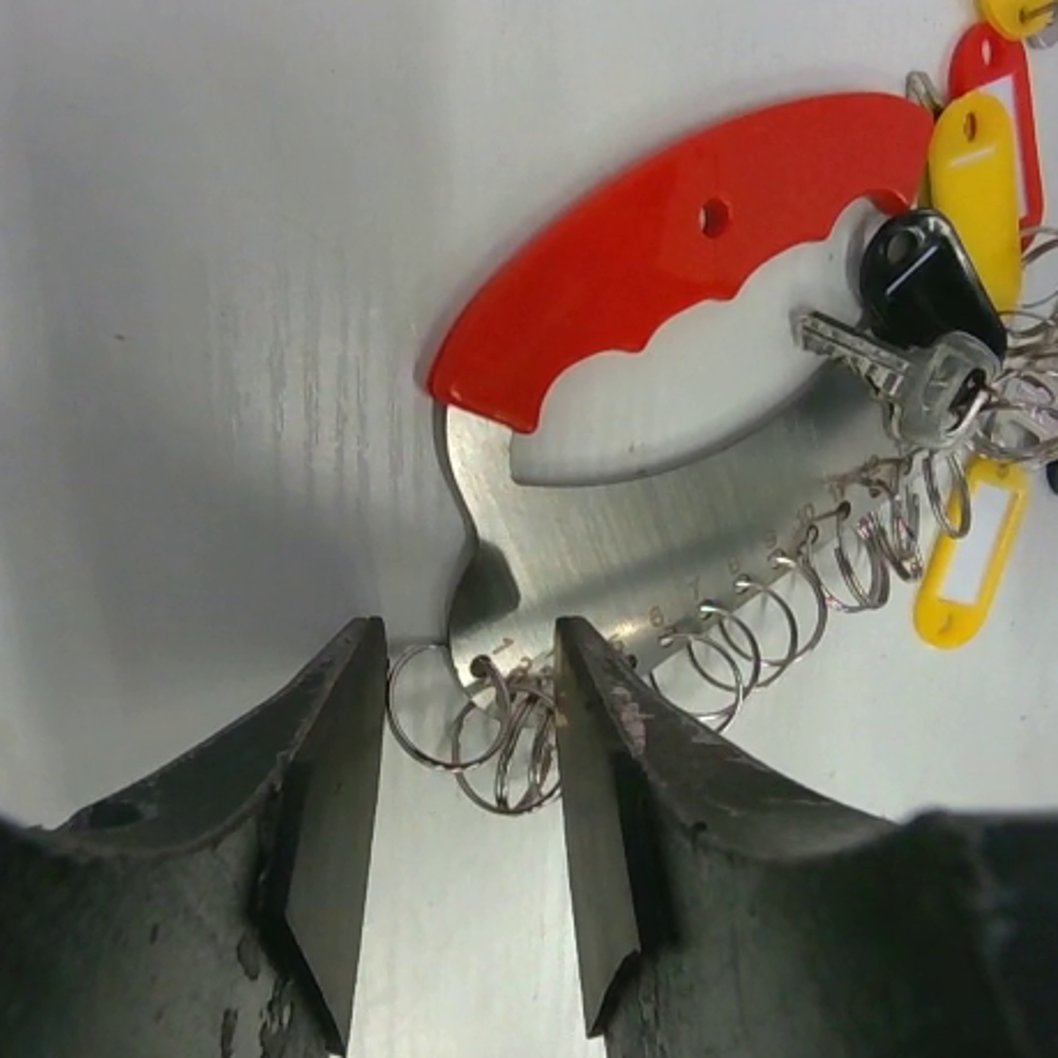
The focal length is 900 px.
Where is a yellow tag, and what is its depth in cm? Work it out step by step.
Location: (973, 146)
Edges: (966, 95), (983, 284)
Span in pixels = √((983 − 966)² + (284 − 95)²) = 190 px
Real span ≈ 3.8 cm
Distance from the camera = focal length × real span / span in pixels = 900 × 3.8 / 190 = 18.0 cm
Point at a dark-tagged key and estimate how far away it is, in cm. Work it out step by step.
Location: (920, 289)
Edges: (875, 326), (977, 273)
Span in pixels = √((977 − 875)² + (326 − 273)²) = 115 px
Real span ≈ 2.2 cm
Distance from the camera = focal length × real span / span in pixels = 900 × 2.2 / 115 = 17.2 cm
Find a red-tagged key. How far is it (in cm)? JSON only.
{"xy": [987, 61], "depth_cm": 18.5}
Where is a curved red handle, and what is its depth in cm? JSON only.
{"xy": [671, 233], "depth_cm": 15.5}
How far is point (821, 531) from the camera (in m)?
0.19
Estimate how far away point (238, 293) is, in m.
0.13
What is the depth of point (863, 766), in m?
0.22
